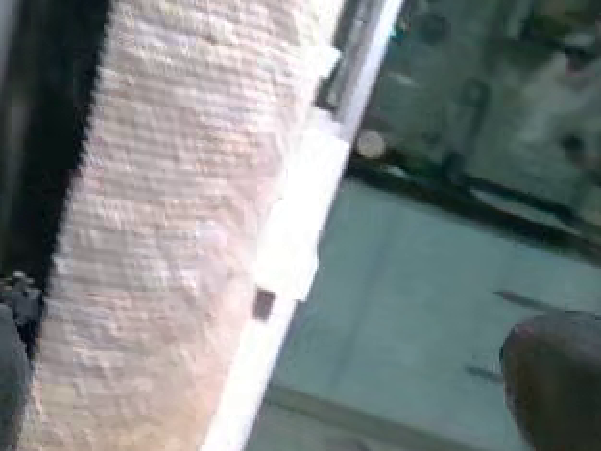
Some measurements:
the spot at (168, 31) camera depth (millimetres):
91
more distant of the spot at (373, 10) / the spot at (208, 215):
spot at (373, 10)
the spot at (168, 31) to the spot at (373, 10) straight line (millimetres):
903
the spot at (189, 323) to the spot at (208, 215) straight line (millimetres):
17
